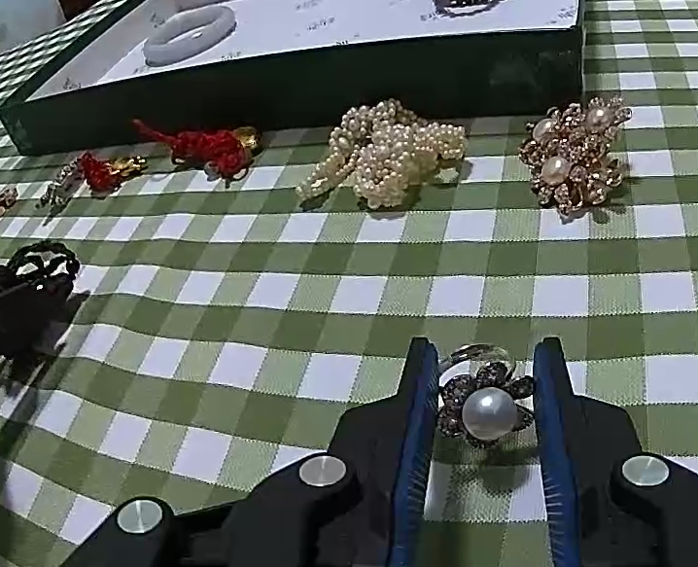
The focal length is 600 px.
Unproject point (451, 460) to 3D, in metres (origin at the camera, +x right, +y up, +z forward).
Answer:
(0.022, -0.040, 0.130)

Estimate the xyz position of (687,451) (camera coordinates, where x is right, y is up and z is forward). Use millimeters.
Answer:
(70, -39, 111)

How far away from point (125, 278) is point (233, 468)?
98 mm

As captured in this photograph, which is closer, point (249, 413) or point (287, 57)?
point (249, 413)

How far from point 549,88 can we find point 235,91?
0.13 meters

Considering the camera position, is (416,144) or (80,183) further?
(80,183)

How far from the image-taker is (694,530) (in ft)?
0.20

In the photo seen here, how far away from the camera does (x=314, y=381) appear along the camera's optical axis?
0.16 m

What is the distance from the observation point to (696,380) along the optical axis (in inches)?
4.78

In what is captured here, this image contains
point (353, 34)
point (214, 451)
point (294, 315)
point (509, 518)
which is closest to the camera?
point (509, 518)

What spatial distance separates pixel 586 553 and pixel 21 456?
0.557ft

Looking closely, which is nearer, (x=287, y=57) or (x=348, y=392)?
(x=348, y=392)

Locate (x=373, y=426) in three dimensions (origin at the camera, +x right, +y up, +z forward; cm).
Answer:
(0.3, -2.3, 9.6)

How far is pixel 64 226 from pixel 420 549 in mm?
217

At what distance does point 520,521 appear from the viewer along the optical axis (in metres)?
0.11

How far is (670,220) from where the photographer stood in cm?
15.7

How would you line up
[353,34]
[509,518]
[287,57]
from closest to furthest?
[509,518], [287,57], [353,34]

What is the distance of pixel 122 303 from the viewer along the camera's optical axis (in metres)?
0.20

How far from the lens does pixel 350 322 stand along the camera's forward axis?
0.17 metres

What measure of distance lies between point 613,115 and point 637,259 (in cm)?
4.9

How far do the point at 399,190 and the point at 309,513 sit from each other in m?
0.14

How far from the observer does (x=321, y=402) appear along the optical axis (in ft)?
0.50

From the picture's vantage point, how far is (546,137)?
184 mm
